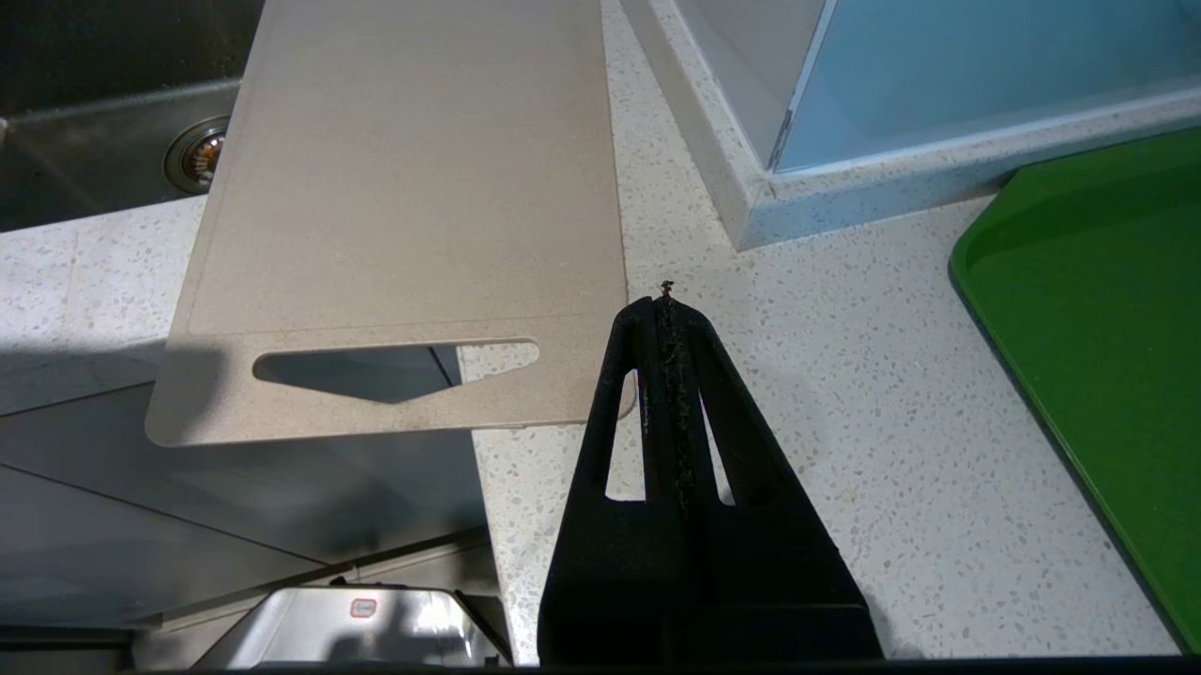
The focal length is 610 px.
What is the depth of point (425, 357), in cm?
33.9
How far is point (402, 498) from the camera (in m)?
0.775
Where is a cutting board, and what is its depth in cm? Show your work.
Pixel: (410, 226)
Opposite edges: (201, 224), (617, 203)
Size in pixels = √((617 − 201)² + (224 − 203)²) = 417 px
Physical size ≈ 25.5 cm
Depth = focal length × physical size ÷ size in pixels = 610 × 25.5 ÷ 417 = 37.3 cm
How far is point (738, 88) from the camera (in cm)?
33.6
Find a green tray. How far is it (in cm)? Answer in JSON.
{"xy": [1077, 251], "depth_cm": 36.9}
